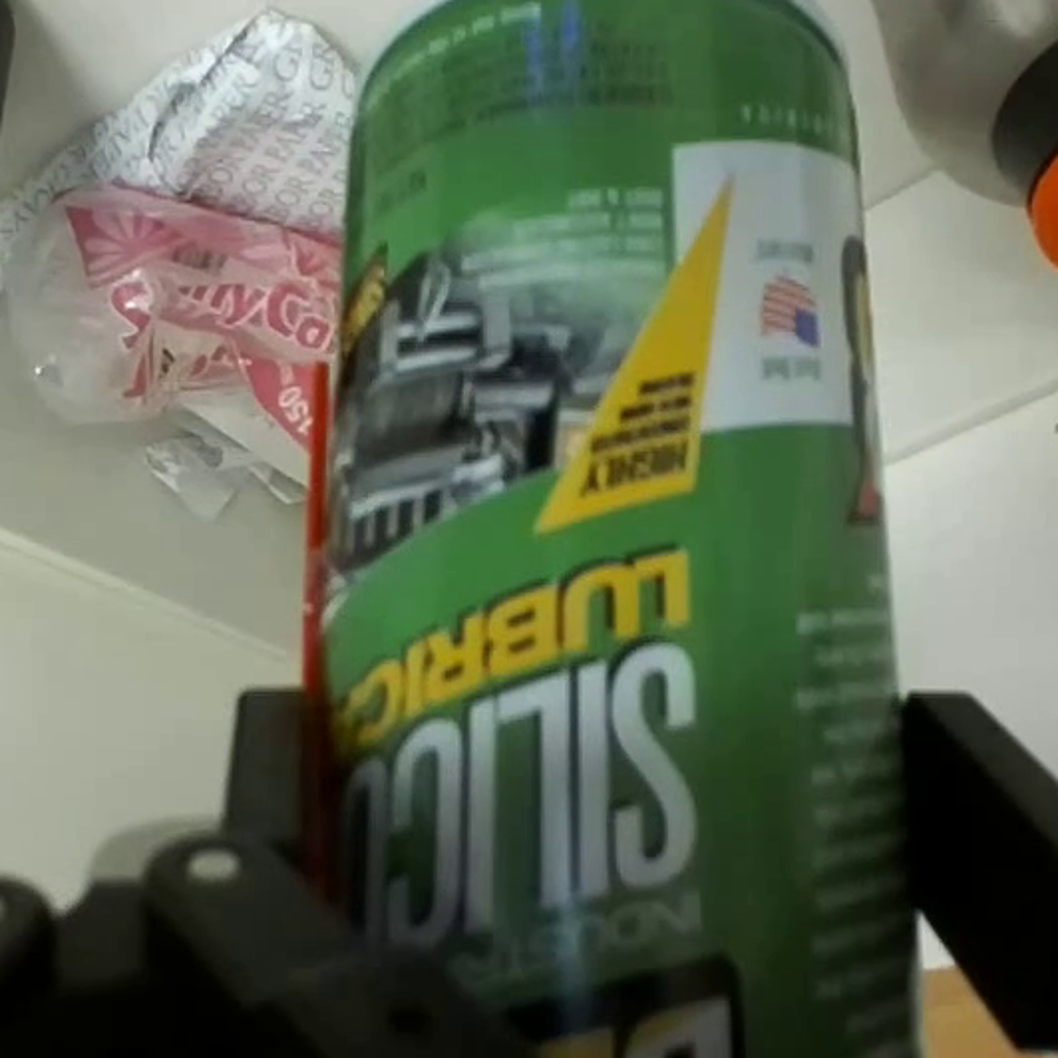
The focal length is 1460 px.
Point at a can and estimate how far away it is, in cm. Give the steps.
Pixel: (597, 579)
Edge pixels: (318, 538), (882, 503)
Size in pixels = sqrt((882 - 318)^2 + (538 - 503)^2) = 565 px
Real size ≈ 6.0 cm
Distance from the camera = focal length * real size / size in pixels = 1460 * 6.0 / 565 = 15.5 cm
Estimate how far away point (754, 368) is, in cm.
14.8
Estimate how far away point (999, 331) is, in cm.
69.3
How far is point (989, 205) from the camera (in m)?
0.724
